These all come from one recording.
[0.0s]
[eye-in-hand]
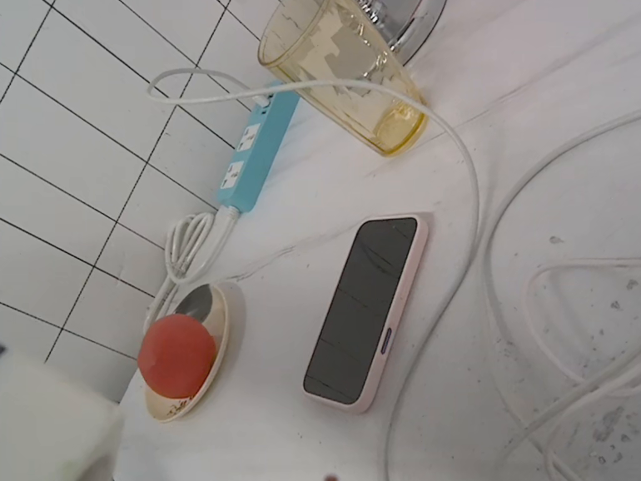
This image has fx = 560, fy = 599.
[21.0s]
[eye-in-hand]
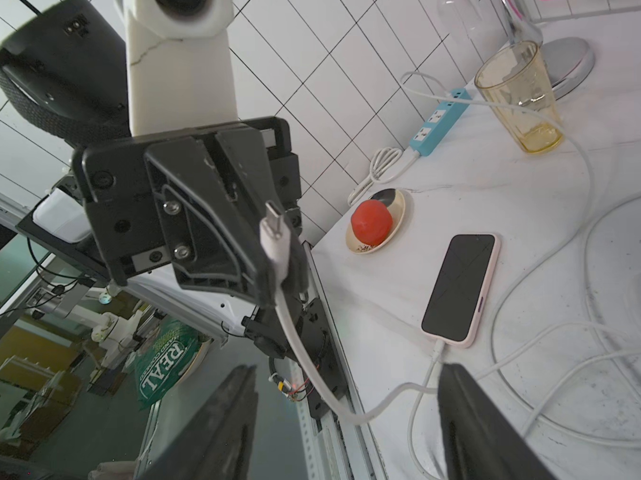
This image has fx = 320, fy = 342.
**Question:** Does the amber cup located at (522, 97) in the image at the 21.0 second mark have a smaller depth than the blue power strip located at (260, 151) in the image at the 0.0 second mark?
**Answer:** Yep.

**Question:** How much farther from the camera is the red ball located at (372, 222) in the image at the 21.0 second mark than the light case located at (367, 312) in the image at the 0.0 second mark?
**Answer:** 15.8cm.

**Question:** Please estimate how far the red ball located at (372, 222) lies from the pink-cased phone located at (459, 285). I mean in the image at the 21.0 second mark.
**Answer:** 20.5cm.

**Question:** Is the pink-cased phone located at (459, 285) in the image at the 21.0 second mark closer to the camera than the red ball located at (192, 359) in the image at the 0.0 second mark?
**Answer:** Yep.

